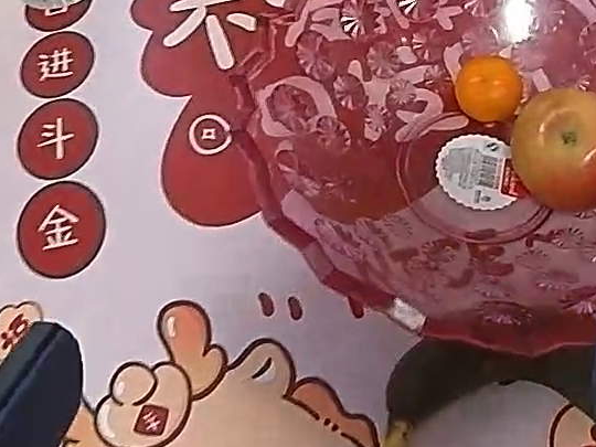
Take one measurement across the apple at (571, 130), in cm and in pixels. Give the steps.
True size ≈ 6.8 cm
Edge pixels: (571, 87), (571, 212)
Size in pixels = 212 - 87 = 125 px
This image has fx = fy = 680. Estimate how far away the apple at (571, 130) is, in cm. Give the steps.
Depth = focal length * true size / size in pixels = 680 * 6.8 / 125 = 37.0 cm
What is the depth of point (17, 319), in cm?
33.2
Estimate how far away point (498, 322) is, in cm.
27.6
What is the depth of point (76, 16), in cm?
47.7
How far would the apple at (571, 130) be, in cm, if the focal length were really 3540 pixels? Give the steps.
Depth = focal length * true size / size in pixels = 3540 * 6.8 / 125 = 192.6 cm
